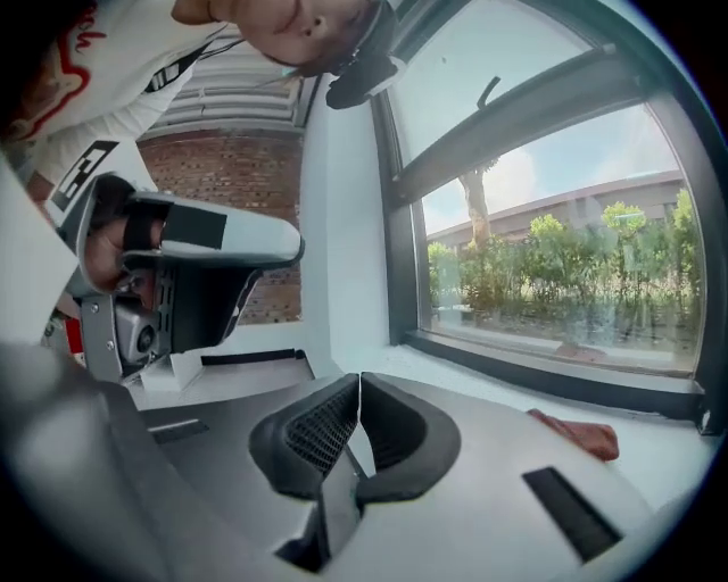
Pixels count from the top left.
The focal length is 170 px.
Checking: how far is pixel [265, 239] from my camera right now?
11.0 cm, roughly.
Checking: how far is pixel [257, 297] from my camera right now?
144.9 cm, roughly.
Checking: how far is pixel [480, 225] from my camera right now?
44.9 cm, roughly.
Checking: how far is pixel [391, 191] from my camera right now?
66.7 cm, roughly.
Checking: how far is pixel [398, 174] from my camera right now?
62.6 cm, roughly.
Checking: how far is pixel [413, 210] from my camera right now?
70.1 cm, roughly.
